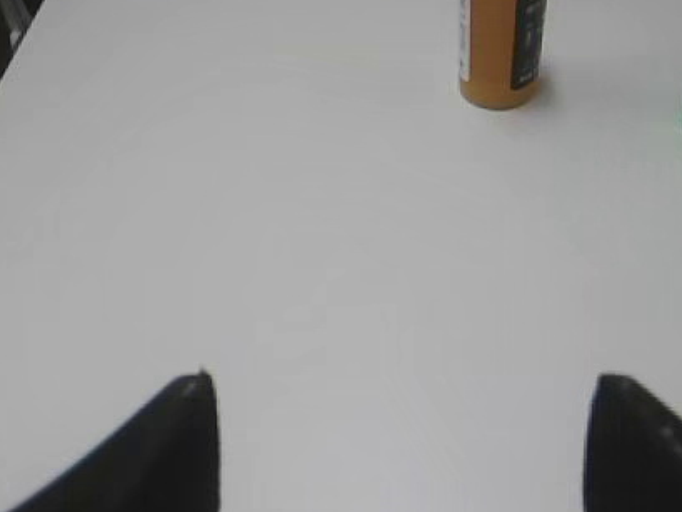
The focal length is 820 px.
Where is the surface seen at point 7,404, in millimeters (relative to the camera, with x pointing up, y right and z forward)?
(-65, -146, 375)

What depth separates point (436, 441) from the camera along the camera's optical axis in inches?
13.88

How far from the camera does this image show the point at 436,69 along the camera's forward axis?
519 mm

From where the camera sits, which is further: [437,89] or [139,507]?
[437,89]

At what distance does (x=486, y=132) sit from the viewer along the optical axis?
478 mm

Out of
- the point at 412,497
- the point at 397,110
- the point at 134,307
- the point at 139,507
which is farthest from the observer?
the point at 397,110

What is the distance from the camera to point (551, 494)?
0.334 metres

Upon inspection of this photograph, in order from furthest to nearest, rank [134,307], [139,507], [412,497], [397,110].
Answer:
[397,110] → [134,307] → [412,497] → [139,507]

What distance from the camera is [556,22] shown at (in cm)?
54.8

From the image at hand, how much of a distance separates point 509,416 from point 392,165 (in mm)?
166

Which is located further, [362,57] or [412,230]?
[362,57]

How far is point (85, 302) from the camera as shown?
0.410 metres

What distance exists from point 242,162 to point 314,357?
141 millimetres

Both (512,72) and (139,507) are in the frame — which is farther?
(512,72)

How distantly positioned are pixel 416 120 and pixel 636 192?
134 millimetres

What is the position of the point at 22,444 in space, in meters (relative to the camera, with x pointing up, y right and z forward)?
(-0.080, -0.135, 0.362)

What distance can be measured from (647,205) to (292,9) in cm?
28.3

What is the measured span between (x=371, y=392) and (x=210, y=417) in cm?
25.9

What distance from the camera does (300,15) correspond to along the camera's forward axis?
1.850ft

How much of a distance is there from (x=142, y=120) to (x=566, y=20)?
28.9cm

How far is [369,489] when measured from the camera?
13.40 inches

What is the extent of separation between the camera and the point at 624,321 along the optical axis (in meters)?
0.387

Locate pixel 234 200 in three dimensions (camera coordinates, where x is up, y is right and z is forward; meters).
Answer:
(0.030, -0.058, 0.450)
